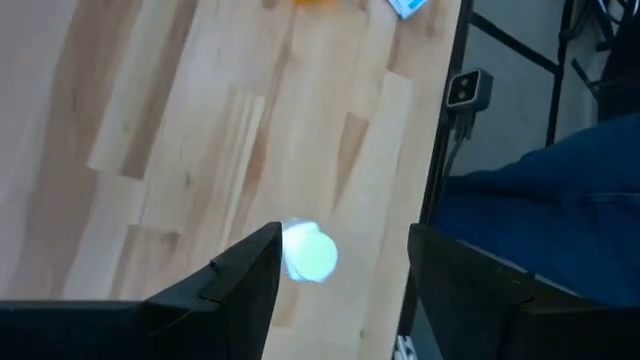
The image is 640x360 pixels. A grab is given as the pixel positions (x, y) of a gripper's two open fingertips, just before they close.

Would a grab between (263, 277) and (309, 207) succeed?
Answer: No

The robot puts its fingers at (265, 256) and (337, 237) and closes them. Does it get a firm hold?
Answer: Yes

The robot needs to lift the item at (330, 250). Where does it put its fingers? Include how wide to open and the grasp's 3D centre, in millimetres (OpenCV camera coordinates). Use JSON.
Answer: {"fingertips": [[282, 286], [320, 214]], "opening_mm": 72, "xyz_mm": [-18, 61, 294]}

